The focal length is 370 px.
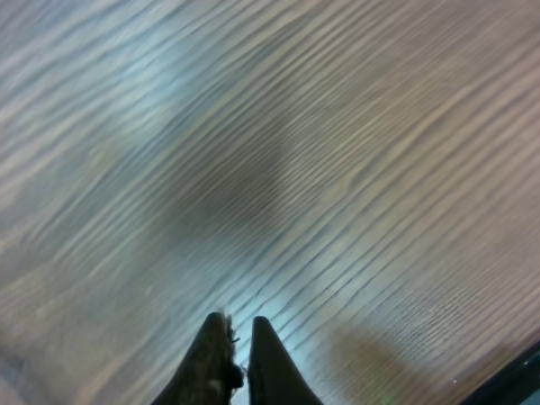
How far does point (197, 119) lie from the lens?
20.0 cm

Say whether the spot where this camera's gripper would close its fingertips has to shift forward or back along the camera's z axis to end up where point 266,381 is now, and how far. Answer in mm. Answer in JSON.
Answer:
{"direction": "back", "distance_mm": 32}

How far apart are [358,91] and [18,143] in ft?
0.62

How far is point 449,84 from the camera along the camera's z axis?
0.761ft

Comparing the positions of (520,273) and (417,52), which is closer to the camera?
(417,52)

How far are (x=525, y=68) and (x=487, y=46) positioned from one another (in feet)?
0.11

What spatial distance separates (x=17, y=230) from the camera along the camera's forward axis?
18.8 centimetres

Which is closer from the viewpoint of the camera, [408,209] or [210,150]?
[210,150]

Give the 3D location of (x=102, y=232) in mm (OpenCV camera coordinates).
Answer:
(-94, 17, 200)

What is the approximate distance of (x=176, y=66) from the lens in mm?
192

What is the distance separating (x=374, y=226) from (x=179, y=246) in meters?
0.12

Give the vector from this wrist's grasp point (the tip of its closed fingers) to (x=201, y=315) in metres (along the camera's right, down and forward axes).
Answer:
(-0.036, 0.036, 0.129)

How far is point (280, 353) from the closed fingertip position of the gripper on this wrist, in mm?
24

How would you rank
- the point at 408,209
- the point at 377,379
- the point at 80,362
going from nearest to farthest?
the point at 80,362 → the point at 408,209 → the point at 377,379

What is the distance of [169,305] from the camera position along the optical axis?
21.8 centimetres

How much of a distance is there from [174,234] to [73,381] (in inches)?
4.36

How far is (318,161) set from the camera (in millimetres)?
222

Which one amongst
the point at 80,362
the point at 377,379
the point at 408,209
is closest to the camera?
the point at 80,362

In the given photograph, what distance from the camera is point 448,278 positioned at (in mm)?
263

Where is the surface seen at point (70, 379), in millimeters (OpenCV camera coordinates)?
(-121, 108, 212)

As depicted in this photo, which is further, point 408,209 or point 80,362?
point 408,209

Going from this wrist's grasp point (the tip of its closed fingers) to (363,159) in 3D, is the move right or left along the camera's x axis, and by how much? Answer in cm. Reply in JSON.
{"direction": "right", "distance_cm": 6.4}

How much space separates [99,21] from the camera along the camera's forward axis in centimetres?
17.8

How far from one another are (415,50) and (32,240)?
0.25 meters

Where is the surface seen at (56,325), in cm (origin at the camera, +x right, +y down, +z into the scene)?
(-12.4, 7.2, 20.4)

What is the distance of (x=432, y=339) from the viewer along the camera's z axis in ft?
0.89

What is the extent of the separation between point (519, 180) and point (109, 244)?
271 millimetres
